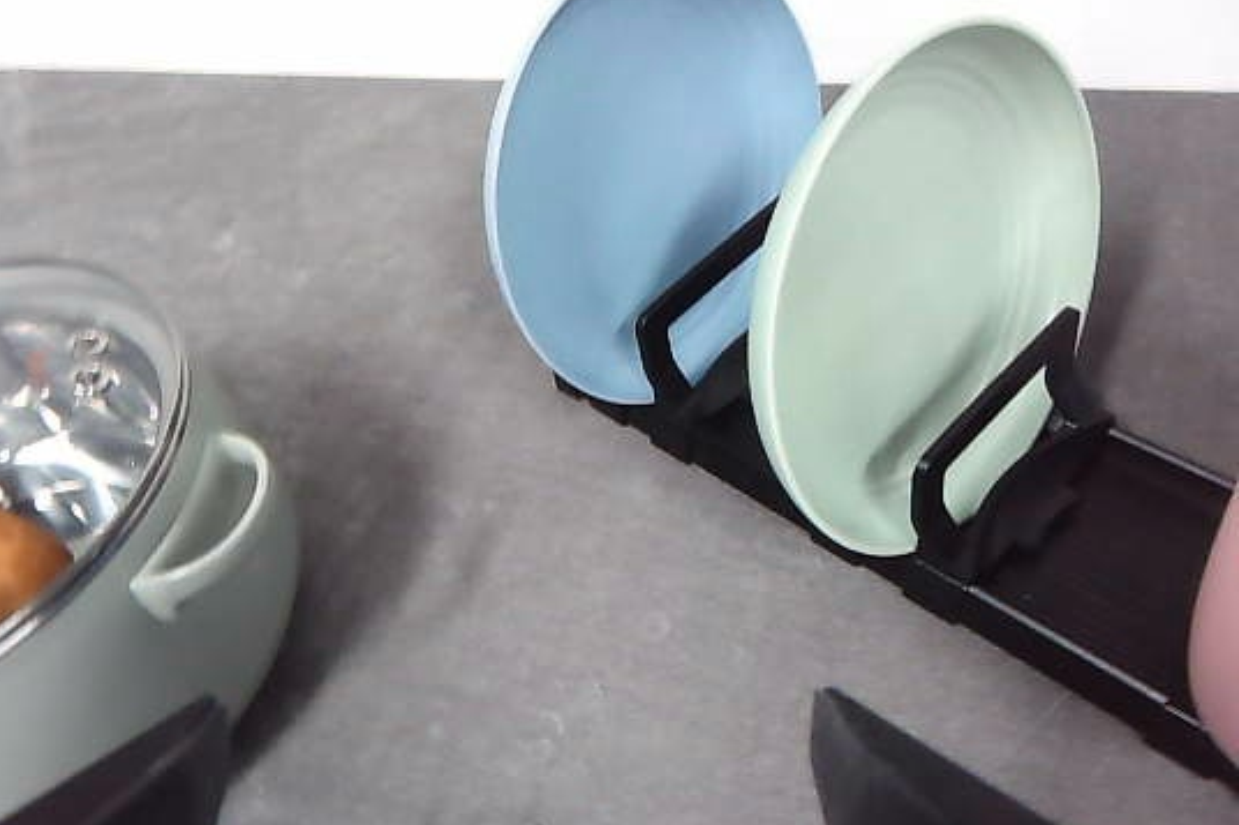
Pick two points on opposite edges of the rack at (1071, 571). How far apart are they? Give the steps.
Physical size ~ 12.7 cm
Edge pixels: (896, 584), (1061, 311)
Apparent size = sqrt((1061 - 896)**2 + (584 - 311)**2) = 319 px
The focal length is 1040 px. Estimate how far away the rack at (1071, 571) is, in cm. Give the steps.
Depth = focal length * physical size / apparent size = 1040 * 12.7 / 319 = 41.4 cm
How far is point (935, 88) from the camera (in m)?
0.379
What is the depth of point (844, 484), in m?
0.416
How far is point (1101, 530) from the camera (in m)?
0.436
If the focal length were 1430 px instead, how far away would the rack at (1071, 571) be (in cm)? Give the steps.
Depth = focal length * physical size / apparent size = 1430 * 12.7 / 319 = 56.9 cm
